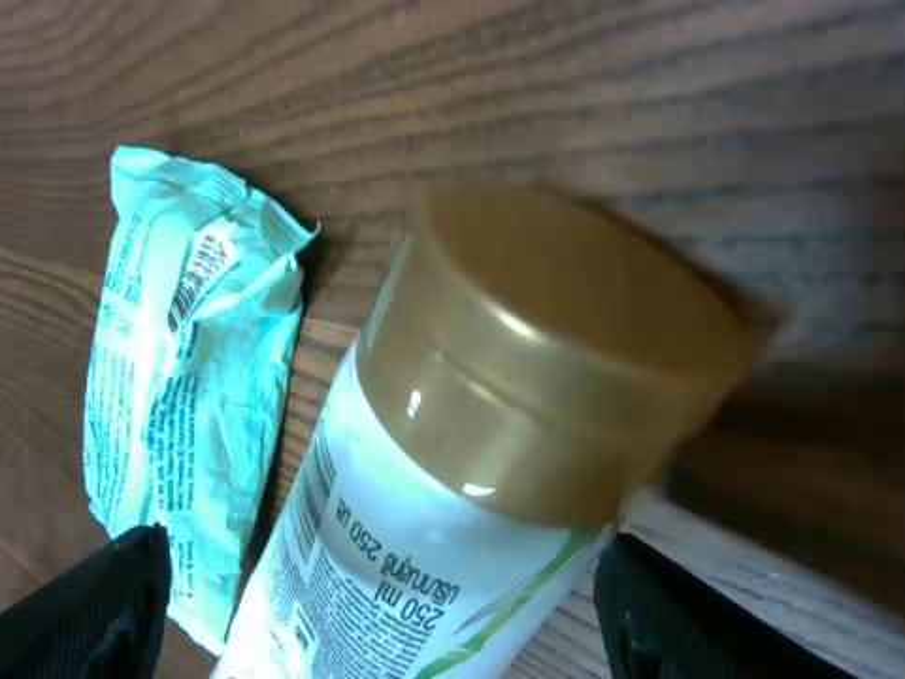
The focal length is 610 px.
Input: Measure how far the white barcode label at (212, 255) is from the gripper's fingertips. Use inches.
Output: 3.1 in
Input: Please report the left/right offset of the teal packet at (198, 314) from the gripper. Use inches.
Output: 1.7 in to the left
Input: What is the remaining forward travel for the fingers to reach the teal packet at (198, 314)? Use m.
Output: 0.059 m
